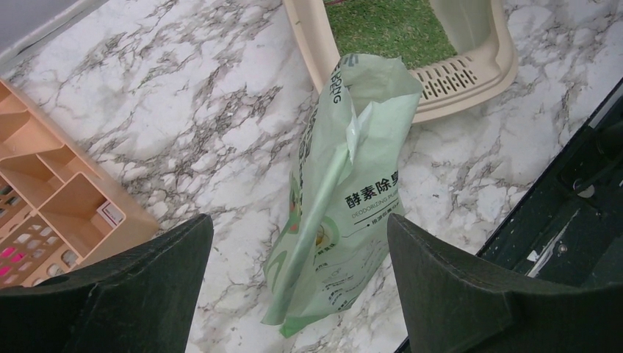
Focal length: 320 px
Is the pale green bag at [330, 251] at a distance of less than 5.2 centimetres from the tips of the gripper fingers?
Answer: no
